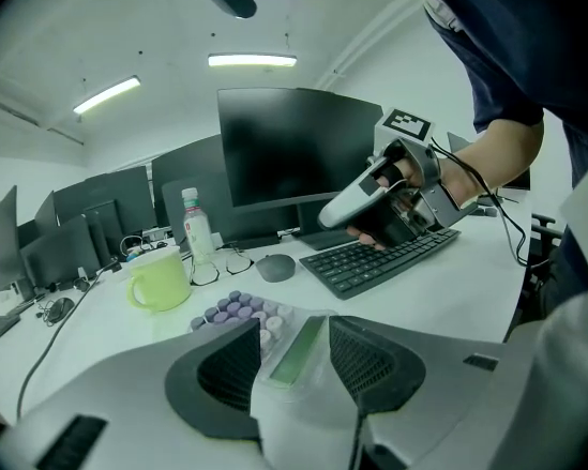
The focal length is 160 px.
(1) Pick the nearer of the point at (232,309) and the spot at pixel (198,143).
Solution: point at (232,309)
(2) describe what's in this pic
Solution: A wrist or gripper camera view of a white desk with monitors, a keyboard, a mouse, glasses, a mug and a bottle, while a person's arm holds a handheld device on the right.
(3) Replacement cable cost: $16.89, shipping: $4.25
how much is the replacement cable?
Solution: $16.89
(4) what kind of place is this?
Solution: It looks like an office or lab workspace with white walls and ceiling lights.
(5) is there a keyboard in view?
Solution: Yes, a black one.
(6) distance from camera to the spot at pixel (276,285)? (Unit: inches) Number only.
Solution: 10.2
